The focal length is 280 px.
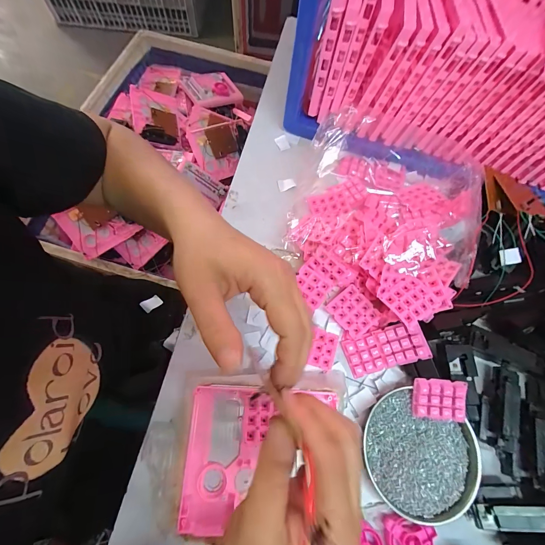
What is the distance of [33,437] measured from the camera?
20.7 centimetres

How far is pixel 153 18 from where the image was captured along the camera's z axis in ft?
4.83

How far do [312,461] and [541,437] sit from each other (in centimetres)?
36.0

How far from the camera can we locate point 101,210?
650mm

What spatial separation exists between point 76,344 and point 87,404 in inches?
2.57

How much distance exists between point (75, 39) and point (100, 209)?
165.6 cm

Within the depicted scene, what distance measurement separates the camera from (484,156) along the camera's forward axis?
44.4 cm

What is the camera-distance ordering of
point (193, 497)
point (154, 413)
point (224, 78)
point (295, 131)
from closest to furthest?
point (193, 497) < point (154, 413) < point (295, 131) < point (224, 78)

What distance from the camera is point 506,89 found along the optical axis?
365 mm

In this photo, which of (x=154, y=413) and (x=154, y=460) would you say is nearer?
(x=154, y=460)

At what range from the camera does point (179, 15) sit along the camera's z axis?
1402 millimetres

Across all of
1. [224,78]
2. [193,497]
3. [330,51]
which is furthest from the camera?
[224,78]

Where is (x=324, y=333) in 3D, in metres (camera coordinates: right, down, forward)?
(0.071, 0.083, 0.381)

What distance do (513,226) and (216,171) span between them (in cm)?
64.6

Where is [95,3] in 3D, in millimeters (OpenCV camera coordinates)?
(-899, -1363, 1418)

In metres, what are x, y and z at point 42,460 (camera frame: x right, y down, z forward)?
(-0.177, 0.144, 0.215)

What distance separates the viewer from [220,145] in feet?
2.46

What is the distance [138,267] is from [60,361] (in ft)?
1.59

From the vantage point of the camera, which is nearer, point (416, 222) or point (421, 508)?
point (421, 508)

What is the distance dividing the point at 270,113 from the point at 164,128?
1.719 ft

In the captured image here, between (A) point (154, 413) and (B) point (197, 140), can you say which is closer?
(A) point (154, 413)

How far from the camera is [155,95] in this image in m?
0.84

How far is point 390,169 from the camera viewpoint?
1.549 feet
